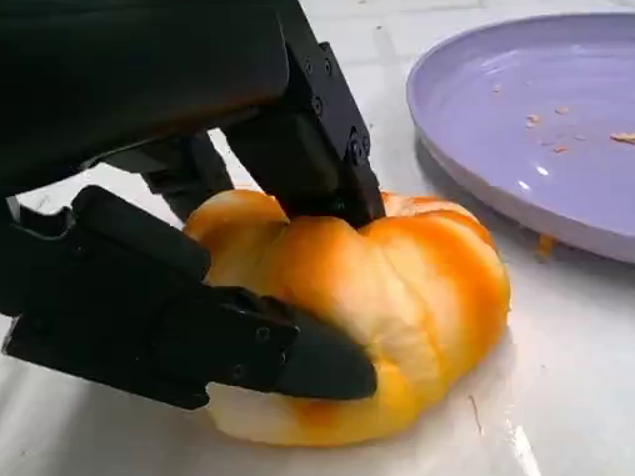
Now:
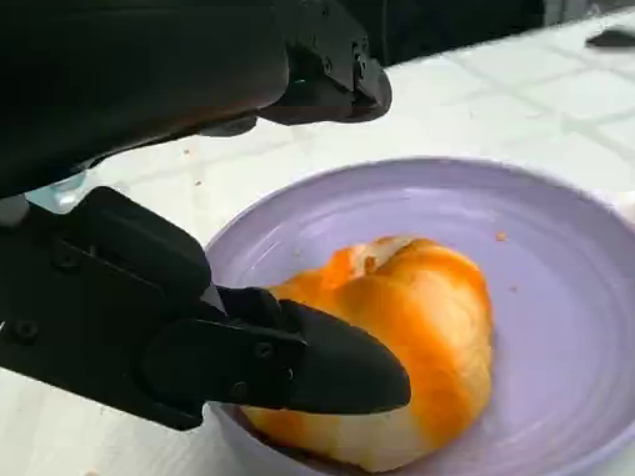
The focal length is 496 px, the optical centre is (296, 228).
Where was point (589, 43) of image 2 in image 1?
out of view
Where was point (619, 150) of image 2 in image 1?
out of view
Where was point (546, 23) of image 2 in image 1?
out of view
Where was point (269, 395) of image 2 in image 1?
on the gripper
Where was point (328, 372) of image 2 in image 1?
on the gripper
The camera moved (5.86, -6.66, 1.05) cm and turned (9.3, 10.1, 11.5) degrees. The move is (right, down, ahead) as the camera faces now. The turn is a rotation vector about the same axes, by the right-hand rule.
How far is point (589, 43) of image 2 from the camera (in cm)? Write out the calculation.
Match in image 1: out of view, so can't triangulate
Depth: about 50.0 cm
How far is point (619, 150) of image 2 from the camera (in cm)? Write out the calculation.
Match in image 1: out of view, so can't triangulate
Depth: about 32.5 cm
